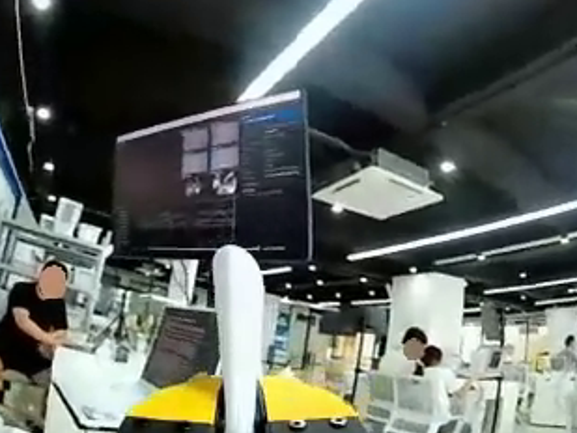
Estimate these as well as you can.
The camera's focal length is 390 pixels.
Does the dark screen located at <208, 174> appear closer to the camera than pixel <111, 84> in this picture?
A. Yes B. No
A.

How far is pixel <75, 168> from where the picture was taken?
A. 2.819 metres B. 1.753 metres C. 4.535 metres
C.

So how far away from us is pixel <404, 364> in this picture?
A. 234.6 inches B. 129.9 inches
B.

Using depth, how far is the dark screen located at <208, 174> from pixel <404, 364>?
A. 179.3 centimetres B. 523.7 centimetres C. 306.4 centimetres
C.

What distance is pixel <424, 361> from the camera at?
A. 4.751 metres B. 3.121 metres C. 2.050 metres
B.

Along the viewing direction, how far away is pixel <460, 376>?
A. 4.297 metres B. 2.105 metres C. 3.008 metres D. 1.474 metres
C.

